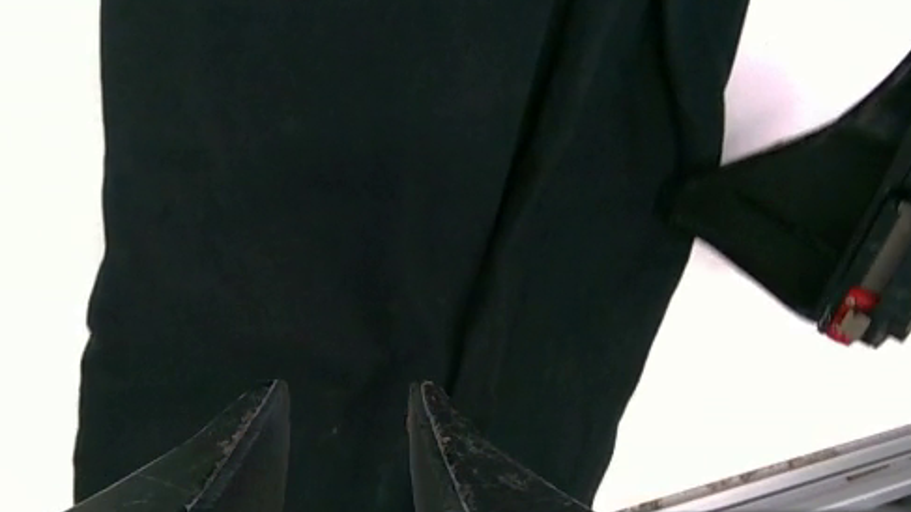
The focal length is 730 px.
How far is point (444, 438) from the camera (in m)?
0.107
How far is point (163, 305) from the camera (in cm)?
25.1
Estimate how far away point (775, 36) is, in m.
0.285
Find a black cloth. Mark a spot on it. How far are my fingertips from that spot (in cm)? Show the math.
Where the fingertips would meet: at (346, 394), depth ≈ 14.9 cm
Black cloth: at (410, 88), depth ≈ 24.6 cm
Forward = object depth − fingertip depth = 24.6 − 14.9 = 9.7 cm
Right of the fingertips ≈ 1.8 cm
Down from the fingertips ≈ -9.2 cm
Distance = √(forward² + right² + down²) = √(9.7² + 1.8² + (-9.2)²) = 13.5 cm
